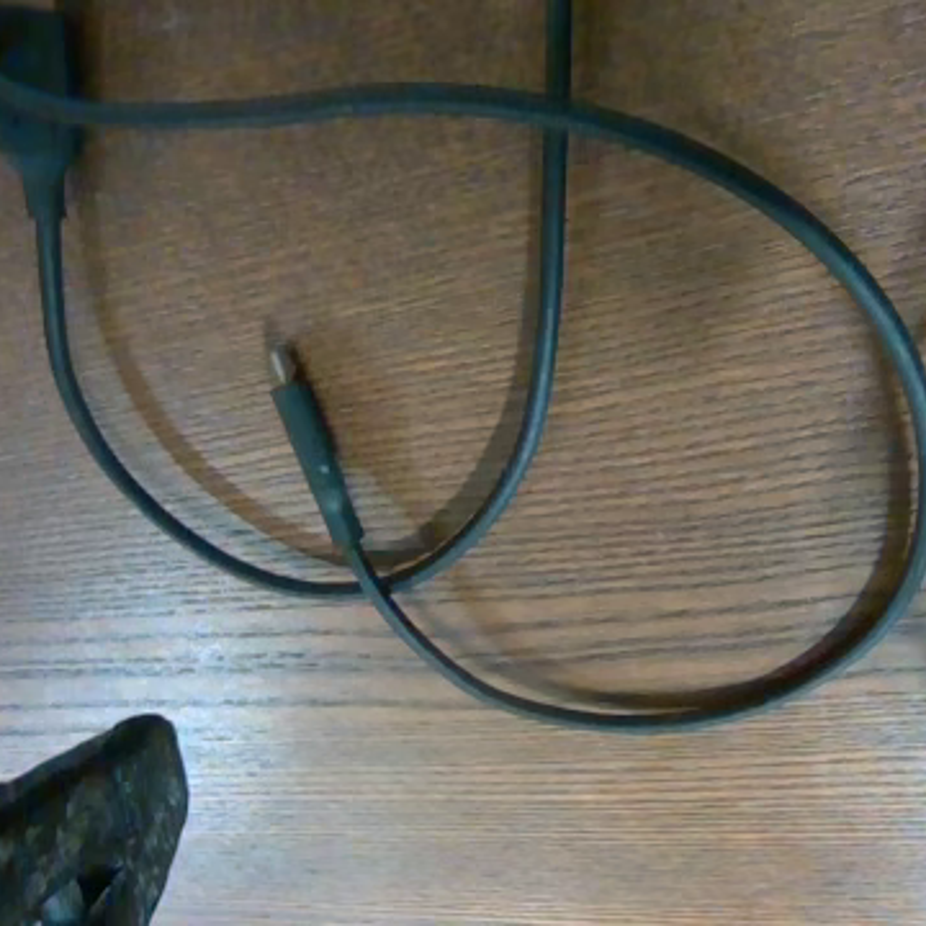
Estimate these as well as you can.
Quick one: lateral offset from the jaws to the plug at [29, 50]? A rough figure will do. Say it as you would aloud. Left by four inches
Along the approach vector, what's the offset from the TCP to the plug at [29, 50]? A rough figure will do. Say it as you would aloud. Four inches
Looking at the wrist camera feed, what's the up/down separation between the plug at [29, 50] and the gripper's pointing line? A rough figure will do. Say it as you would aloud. Up by three inches
